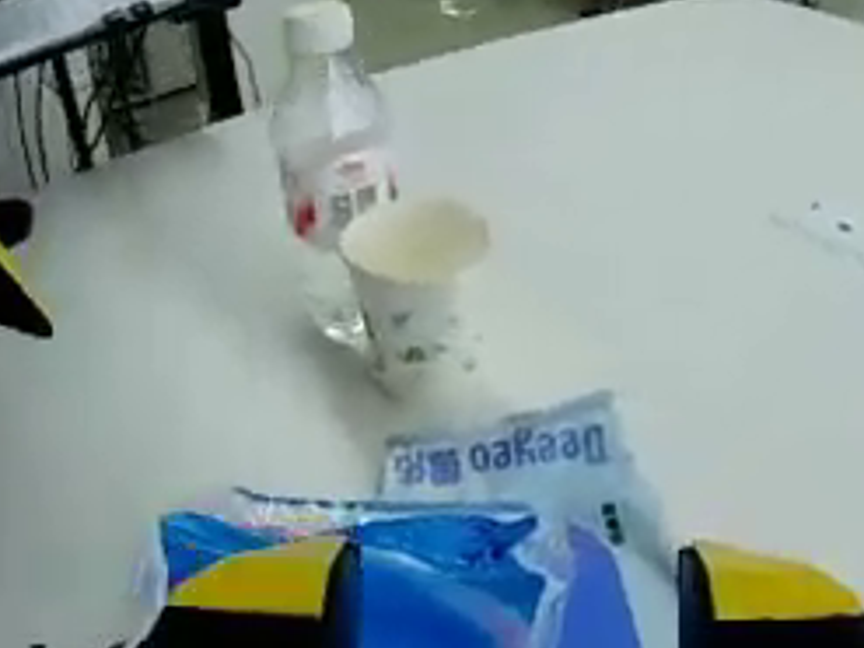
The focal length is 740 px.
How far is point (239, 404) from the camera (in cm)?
34.9
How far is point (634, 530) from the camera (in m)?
0.27
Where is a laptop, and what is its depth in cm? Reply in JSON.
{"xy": [22, 29], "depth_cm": 53.0}
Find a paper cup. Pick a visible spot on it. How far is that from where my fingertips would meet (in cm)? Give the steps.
Where the fingertips would meet: at (570, 524), depth ≈ 12.8 cm
Paper cup: at (411, 250), depth ≈ 33.4 cm
Ahead = object depth - fingertip depth = 33.4 - 12.8 = 20.6 cm
Right of the fingertips ≈ -5.6 cm
Down from the fingertips ≈ -4.3 cm
Straight-line distance = sqrt(ahead^2 + right^2 + down^2) = sqrt(20.6^2 + (-5.6)^2 + (-4.3)^2) = 21.8 cm
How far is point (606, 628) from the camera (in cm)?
23.0
